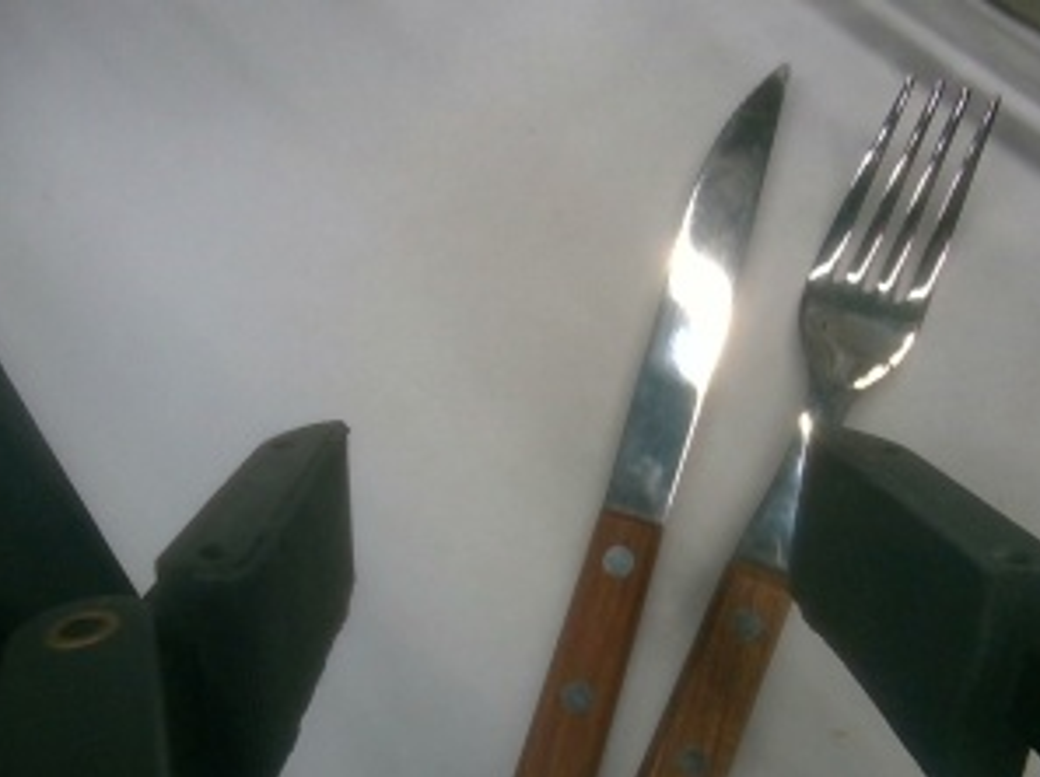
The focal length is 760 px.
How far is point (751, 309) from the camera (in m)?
0.167
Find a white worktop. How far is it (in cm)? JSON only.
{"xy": [292, 229], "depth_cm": 19.3}
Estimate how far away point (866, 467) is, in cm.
8.7
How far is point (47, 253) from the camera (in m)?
0.206
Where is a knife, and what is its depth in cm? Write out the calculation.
Pixel: (646, 474)
Endpoints: (618, 447), (682, 466)
Apparent span = sqrt((682 - 618)^2 + (466 - 447)^2) = 67 px
Physical span: about 1.4 cm
Depth = focal length * physical span / apparent span = 760 * 1.4 / 67 = 15.9 cm
